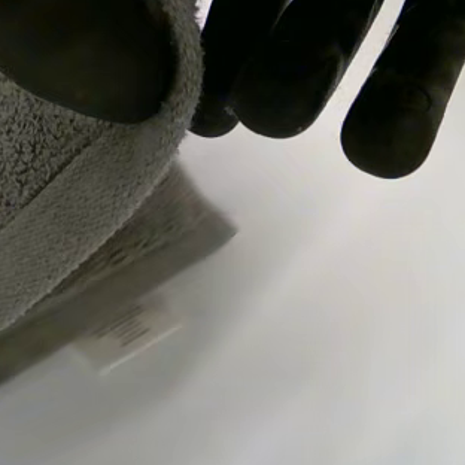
Operator: Find the true width of the small white label at [140, 322]. Measure in cm. Roughly is fine. Format: JSON
Robot: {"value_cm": 2}
Operator: Sanity check: how long is the small white label at [140, 322] really? Measure in cm. Roughly is fine. Format: JSON
Robot: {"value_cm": 4}
Operator: Estimate how far from the lens the small white label at [140, 322] is. Measure in cm. Roughly is fine. Format: JSON
Robot: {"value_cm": 25}
